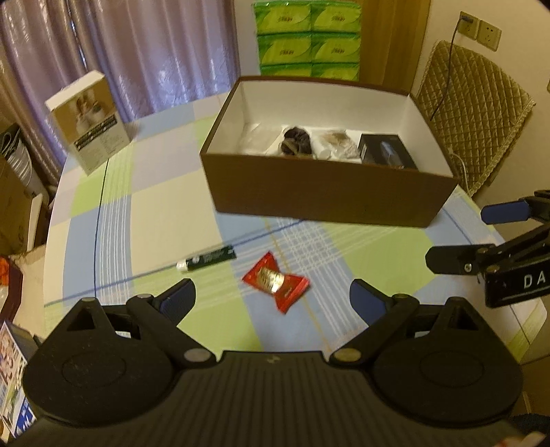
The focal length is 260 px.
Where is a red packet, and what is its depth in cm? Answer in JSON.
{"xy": [264, 276], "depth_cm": 31.0}
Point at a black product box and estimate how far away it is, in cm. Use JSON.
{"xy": [377, 148], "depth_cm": 41.1}
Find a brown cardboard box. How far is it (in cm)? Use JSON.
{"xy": [285, 186], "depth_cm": 32.7}
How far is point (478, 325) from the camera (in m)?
0.064
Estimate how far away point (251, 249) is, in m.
0.358
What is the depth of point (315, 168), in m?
0.294
